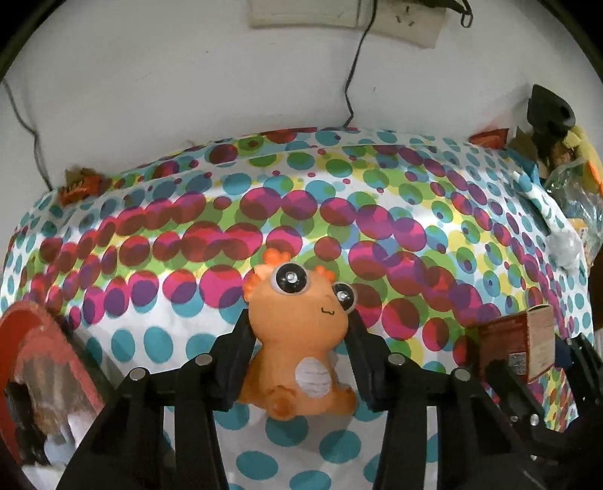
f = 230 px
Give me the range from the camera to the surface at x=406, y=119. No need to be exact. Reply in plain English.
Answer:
The camera is 214 millimeters from the surface at x=406, y=119.
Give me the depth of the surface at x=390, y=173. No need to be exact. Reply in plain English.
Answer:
The depth is 193 millimeters.
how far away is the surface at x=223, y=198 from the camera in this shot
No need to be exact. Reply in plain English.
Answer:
Estimated at 173 millimeters.
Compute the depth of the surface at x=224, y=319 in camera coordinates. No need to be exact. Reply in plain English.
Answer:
Estimated at 133 millimeters.
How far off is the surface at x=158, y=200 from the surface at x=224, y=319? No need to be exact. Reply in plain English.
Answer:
It comes to 123 millimeters.
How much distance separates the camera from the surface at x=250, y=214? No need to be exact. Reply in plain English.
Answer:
It's about 167 millimeters away.
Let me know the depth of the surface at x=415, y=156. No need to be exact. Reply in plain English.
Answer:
The camera is 210 millimeters from the surface at x=415, y=156.
